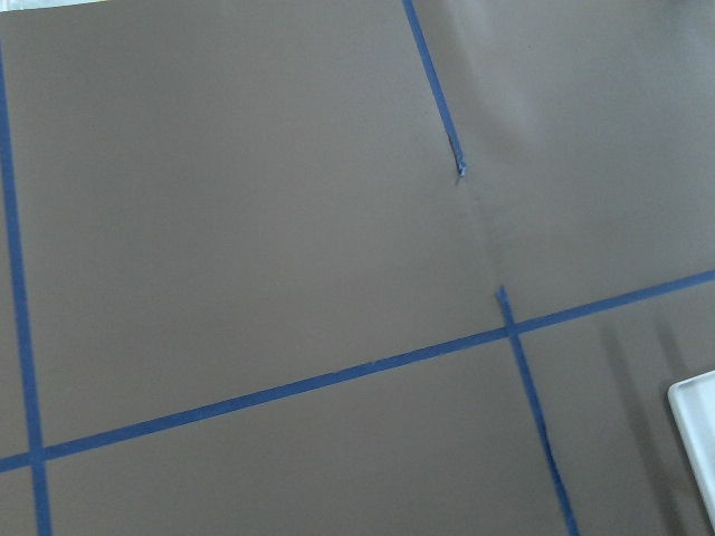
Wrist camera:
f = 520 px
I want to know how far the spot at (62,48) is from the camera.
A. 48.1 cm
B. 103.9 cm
A. 48.1 cm
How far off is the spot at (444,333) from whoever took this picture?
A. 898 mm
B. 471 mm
B. 471 mm
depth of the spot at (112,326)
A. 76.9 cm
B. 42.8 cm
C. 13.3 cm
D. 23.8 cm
B. 42.8 cm
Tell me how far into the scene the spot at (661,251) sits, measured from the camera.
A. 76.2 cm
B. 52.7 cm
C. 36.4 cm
B. 52.7 cm
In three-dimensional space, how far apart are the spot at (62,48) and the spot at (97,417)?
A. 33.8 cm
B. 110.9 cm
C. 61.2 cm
A. 33.8 cm
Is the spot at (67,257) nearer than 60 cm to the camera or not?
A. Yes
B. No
A. Yes
